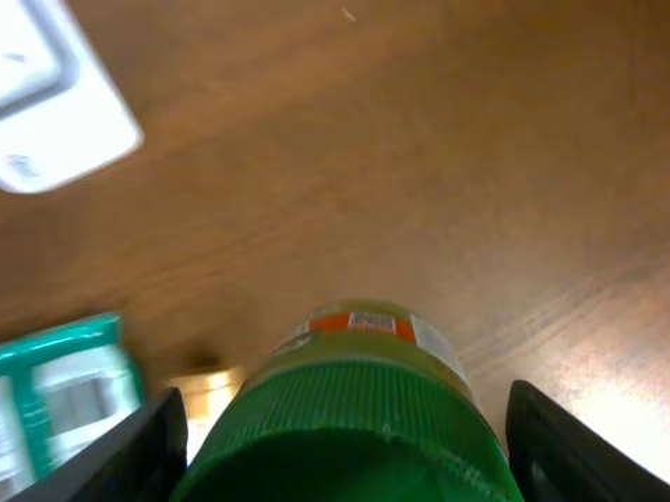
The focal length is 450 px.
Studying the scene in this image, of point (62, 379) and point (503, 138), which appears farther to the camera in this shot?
point (503, 138)

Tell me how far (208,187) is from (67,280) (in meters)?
0.118

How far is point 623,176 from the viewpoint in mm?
410

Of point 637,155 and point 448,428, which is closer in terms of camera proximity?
point 448,428

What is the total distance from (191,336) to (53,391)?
9.0 centimetres

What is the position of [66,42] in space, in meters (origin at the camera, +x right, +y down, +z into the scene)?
(-0.163, -0.127, 0.278)

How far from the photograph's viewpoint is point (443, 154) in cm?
38.4

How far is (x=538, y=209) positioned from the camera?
1.282 feet

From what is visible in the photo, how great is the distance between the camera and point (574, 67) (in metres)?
0.420

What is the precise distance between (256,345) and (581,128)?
348 mm

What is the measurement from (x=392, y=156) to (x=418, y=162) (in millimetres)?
22

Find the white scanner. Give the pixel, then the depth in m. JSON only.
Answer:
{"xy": [14, 84], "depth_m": 0.272}

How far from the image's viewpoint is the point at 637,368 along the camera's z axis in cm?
38.4

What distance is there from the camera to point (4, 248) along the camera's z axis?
0.319 meters

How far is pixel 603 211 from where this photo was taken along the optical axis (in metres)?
0.401

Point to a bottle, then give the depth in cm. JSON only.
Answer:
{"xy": [355, 405], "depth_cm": 7.3}

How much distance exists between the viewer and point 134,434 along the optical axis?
3.10 inches

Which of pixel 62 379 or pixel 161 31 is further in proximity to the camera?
pixel 161 31

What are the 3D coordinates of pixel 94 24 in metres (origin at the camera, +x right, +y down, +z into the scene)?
(-0.185, -0.175, 0.352)
